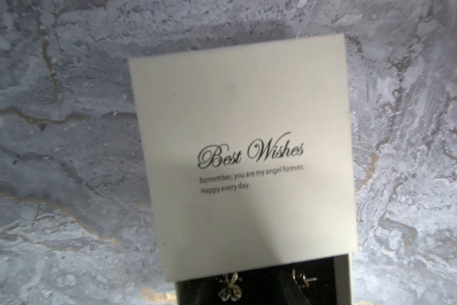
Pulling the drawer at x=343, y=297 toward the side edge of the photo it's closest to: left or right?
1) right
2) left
1

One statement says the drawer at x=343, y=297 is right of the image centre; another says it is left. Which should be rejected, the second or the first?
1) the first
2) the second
2

